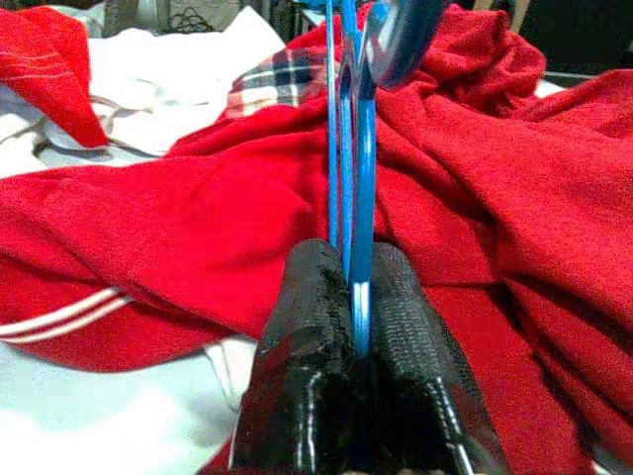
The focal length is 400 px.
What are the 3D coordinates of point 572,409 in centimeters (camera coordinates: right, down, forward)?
(8.5, 5.8, 13.4)

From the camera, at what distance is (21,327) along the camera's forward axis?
0.133 meters

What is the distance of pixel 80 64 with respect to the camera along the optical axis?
291 millimetres

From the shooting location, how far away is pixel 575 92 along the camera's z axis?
232mm

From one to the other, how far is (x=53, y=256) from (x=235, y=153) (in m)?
0.081

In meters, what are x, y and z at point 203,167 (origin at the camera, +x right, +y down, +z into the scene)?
(-0.046, -0.027, 0.169)

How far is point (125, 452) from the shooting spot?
0.134 m

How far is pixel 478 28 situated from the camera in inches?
8.47

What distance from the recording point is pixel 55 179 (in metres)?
0.173

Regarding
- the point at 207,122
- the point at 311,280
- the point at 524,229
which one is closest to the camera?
the point at 311,280

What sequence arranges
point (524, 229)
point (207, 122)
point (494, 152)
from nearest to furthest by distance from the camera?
point (524, 229) → point (494, 152) → point (207, 122)

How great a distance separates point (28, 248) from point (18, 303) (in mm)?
20

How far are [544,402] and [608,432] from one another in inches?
0.73

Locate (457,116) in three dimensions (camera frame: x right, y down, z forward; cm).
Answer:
(6.3, -5.1, 17.9)

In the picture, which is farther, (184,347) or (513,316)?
(184,347)

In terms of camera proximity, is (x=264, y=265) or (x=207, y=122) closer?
(x=264, y=265)

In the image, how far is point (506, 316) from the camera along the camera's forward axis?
0.134 m

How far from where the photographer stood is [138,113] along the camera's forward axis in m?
0.318

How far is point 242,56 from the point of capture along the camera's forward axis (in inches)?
13.50

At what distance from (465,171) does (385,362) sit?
10.0cm

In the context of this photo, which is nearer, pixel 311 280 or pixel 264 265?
pixel 311 280

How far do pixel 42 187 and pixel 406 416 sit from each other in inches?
6.92

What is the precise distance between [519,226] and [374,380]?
0.086 meters
